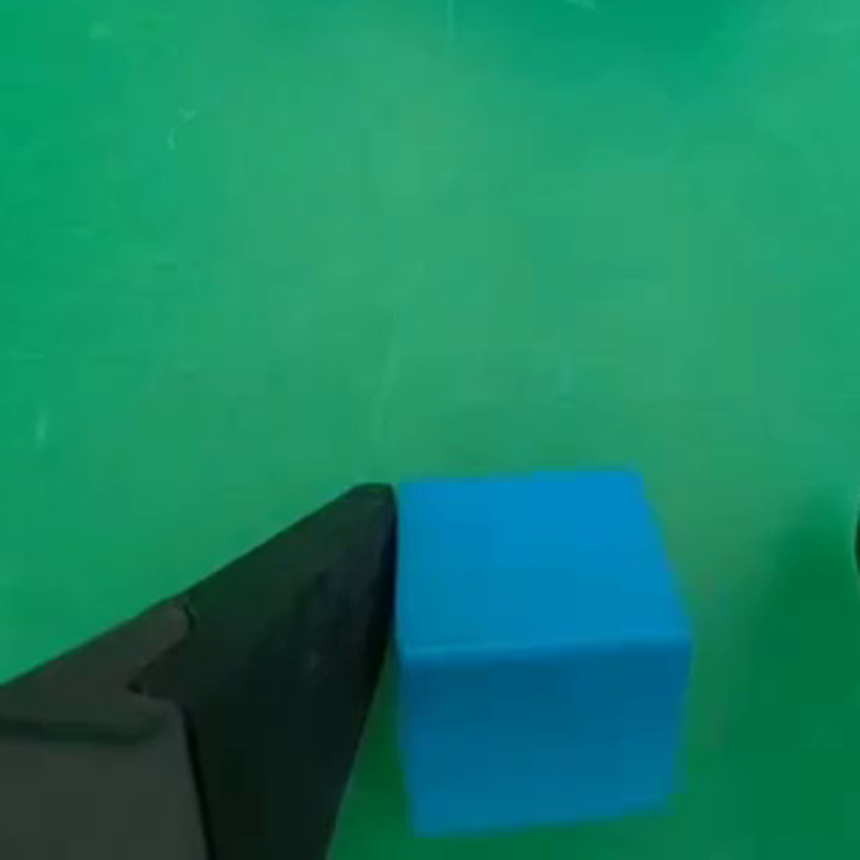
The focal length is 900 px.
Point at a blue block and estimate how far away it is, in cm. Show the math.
Position in the image: (542, 620)
Edges: (401, 659), (689, 642)
Size in the image = sqrt((689 - 401)^2 + (659 - 642)^2) = 289 px
Real size: about 2.7 cm
Depth = focal length * real size / size in the image = 900 * 2.7 / 289 = 8.4 cm
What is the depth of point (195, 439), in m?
0.107
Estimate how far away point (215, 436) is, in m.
0.107
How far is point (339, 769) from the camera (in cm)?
8.6
